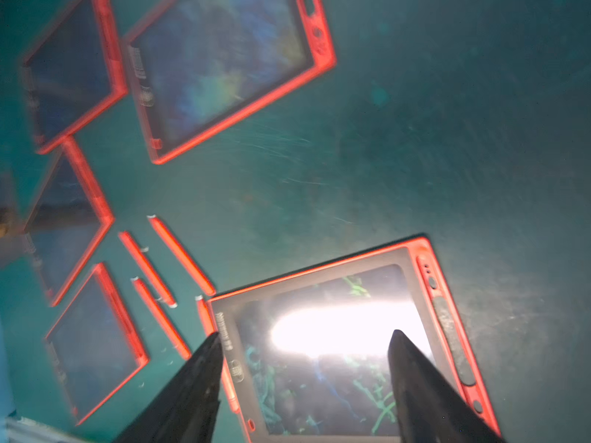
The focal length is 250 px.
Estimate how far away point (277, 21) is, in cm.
21.7
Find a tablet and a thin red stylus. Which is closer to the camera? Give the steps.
Tablet: pixel (219, 56), depth ≈ 24.3 cm
Thin red stylus: pixel (160, 228), depth ≈ 28.8 cm
Compare the depths: 24.3 < 28.8
Closer: tablet
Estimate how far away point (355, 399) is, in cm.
20.8
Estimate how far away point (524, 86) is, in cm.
15.5
